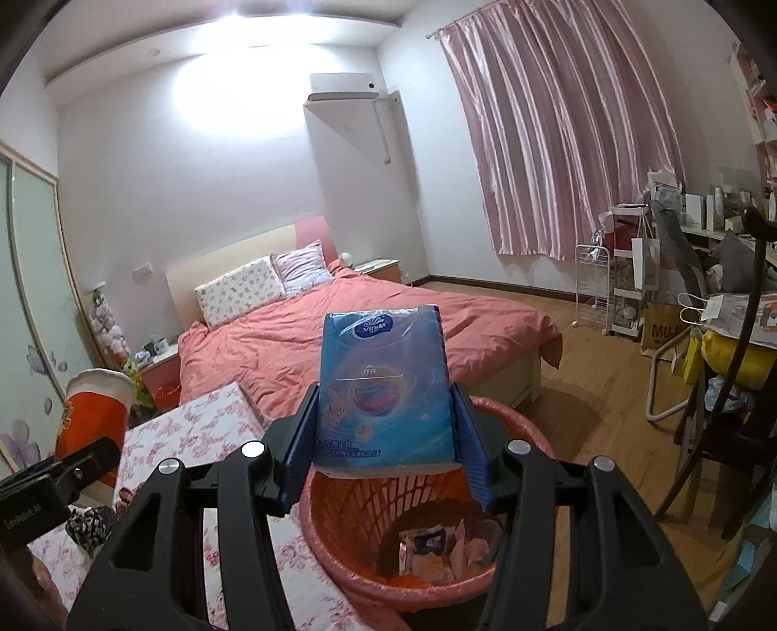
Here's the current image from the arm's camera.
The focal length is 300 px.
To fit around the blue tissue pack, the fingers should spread two inches.
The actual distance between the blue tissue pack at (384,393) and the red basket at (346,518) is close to thirteen inches.
